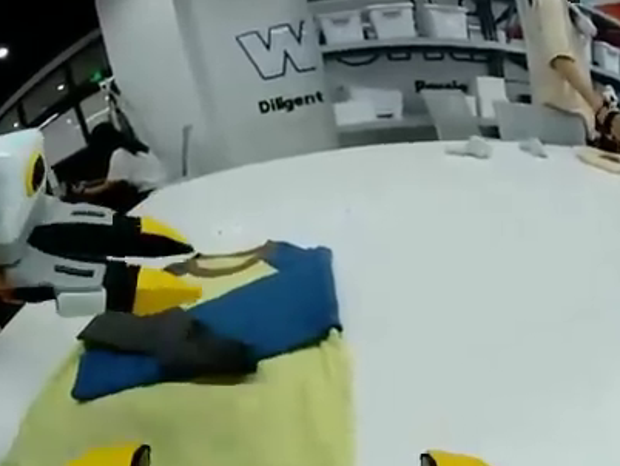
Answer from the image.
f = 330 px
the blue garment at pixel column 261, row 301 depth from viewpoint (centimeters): 34.5
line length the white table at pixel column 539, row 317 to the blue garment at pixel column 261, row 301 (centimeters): 29.2
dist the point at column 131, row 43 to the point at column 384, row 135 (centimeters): 216.7
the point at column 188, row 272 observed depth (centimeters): 44.7
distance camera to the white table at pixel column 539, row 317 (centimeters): 25.2
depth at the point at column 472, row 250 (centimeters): 37.8
